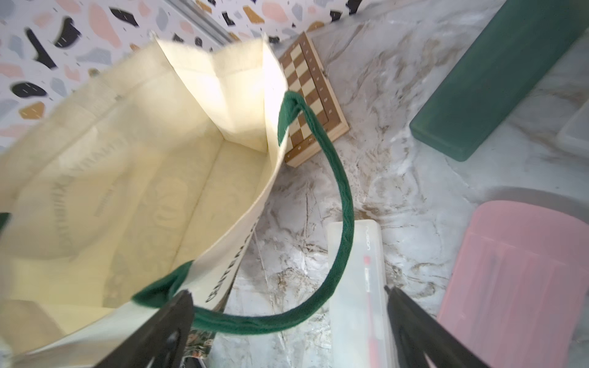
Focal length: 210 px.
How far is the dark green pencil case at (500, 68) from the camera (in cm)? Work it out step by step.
Actual size ≈ 7.5 cm
Edge pixels: (473, 43), (528, 93)
Size in the image = √((528 - 473)² + (93 - 43)²) = 74 px
Distance from the camera = focal length · actual size / size in the image = 210 · 7.5 / 74 = 21.3 cm
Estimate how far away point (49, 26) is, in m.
0.40
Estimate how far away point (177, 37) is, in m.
0.53
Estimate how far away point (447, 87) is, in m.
0.24
